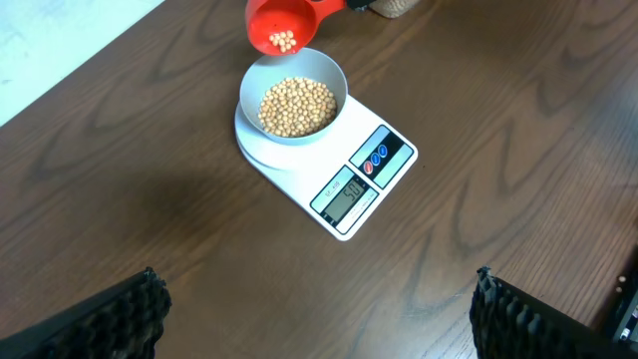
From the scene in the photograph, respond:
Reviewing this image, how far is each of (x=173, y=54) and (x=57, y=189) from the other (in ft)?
0.811

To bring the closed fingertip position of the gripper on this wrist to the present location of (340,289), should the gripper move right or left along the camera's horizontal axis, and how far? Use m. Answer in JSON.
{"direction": "right", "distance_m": 0.024}

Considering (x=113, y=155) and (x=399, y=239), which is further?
(x=113, y=155)

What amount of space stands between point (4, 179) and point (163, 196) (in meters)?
0.220

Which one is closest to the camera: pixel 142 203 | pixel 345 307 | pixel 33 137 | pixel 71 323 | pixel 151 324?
pixel 71 323

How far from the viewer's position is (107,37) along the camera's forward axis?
489mm

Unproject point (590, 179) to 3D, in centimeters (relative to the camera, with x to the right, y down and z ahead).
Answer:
(34.7, 0.0, 41.2)

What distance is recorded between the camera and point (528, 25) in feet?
1.620

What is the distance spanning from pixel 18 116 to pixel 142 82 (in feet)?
0.581

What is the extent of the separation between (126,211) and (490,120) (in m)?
0.497

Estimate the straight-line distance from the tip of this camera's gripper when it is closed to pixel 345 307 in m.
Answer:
0.296

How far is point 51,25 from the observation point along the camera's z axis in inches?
16.64

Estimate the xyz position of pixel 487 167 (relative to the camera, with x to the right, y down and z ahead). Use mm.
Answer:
(218, -16, 420)

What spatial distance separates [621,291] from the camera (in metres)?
0.367

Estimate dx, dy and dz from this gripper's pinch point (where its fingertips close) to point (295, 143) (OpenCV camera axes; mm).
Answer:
(-28, -76, 277)

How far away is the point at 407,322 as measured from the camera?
0.361m

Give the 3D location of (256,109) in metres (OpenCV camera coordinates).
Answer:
(-0.078, -0.085, 0.393)

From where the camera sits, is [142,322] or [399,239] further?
[399,239]

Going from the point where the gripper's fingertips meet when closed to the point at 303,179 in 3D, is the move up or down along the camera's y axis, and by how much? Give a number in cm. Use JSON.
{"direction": "up", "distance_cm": 3.5}

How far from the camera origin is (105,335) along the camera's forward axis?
70 millimetres

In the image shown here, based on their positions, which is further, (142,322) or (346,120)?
(346,120)

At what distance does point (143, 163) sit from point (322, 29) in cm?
32.6

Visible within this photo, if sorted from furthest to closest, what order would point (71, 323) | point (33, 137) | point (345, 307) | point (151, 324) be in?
point (33, 137) > point (345, 307) > point (151, 324) > point (71, 323)

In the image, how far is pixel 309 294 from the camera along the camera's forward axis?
373 mm

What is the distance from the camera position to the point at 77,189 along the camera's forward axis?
41.9 centimetres

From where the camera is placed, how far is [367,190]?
395mm

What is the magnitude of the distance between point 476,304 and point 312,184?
11.94 inches
